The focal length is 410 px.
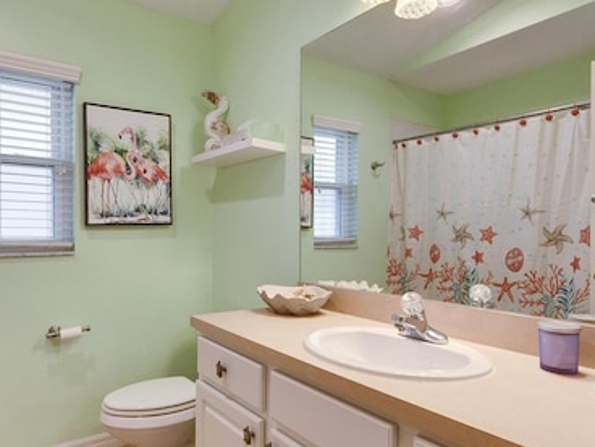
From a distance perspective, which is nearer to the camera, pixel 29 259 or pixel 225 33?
pixel 29 259

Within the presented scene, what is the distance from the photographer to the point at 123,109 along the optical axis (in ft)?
7.12

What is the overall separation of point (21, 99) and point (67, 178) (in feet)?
1.48

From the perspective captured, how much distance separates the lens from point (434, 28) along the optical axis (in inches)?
60.7

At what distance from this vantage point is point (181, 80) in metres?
2.44

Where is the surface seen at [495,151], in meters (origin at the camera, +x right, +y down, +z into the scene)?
(0.60, -0.22, 1.41)

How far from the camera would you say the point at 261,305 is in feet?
7.09

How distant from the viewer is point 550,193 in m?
1.31

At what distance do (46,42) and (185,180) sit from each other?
103cm

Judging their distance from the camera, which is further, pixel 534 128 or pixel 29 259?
pixel 29 259

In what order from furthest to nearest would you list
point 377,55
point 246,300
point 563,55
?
point 246,300 > point 377,55 > point 563,55

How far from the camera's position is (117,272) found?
85.7 inches

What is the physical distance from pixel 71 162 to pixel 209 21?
126cm

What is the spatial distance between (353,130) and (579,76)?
30.5 inches

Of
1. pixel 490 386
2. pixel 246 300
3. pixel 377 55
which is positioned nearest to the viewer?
pixel 490 386

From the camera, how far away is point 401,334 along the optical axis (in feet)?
4.60

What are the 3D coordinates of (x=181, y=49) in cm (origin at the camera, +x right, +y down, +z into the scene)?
(-73, -107, 245)

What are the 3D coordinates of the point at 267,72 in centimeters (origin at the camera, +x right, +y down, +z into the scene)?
(-18, -79, 216)

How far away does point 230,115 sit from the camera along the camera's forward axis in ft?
7.97

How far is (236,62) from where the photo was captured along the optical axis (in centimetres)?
239

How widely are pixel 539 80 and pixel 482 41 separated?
232 mm

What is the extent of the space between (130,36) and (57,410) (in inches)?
82.3
